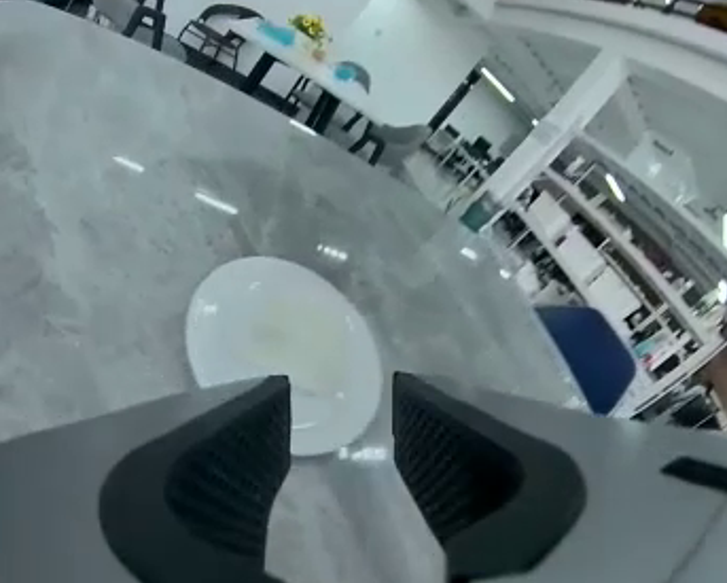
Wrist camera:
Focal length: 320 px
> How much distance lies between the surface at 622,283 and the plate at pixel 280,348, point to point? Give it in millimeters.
2487
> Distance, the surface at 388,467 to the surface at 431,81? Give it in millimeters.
6075
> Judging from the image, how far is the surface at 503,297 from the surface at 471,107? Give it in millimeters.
6229
